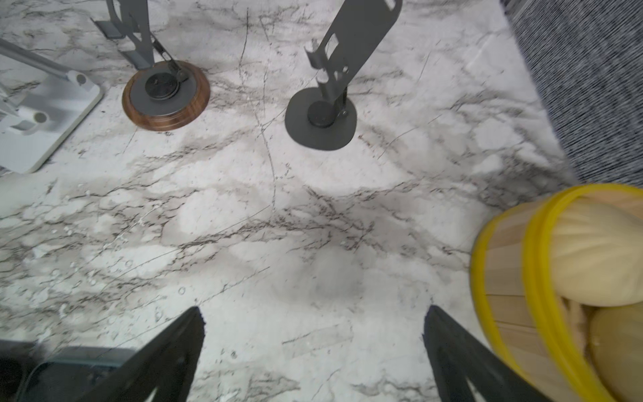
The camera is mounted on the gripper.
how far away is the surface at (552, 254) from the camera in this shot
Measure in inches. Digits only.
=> 6.1
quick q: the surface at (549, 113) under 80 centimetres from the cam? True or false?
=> True.
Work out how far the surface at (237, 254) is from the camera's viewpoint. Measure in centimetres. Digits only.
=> 20.4
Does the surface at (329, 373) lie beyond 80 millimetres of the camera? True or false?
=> True.
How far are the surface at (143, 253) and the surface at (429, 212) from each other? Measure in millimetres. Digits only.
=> 270
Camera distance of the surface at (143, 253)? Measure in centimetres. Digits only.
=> 20.0
